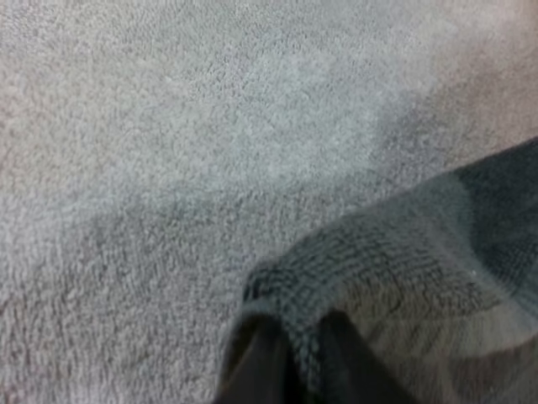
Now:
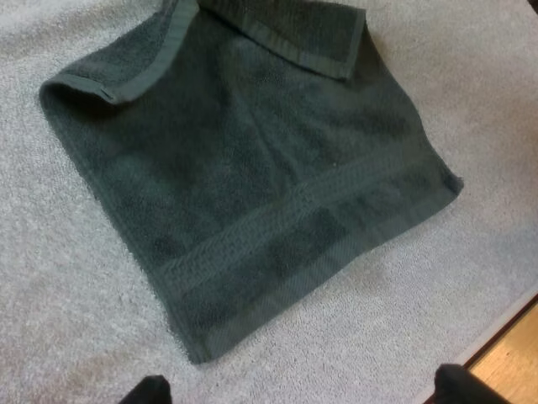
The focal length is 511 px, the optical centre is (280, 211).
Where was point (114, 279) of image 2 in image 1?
out of view
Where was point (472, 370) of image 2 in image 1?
out of view
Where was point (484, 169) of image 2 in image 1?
out of view
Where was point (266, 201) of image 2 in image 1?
out of view
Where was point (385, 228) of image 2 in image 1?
out of view
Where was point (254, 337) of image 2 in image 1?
out of view
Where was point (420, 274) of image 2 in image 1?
out of view
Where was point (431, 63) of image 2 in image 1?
out of view
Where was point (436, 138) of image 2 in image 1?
out of view
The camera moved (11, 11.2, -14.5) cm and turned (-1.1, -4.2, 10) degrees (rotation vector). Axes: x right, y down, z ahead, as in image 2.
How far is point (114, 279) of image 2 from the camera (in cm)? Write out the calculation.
In image 1: out of view, so can't triangulate
Depth ≈ 30.3 cm
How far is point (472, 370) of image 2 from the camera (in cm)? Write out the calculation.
In image 1: out of view, so can't triangulate
Depth ≈ 38.4 cm
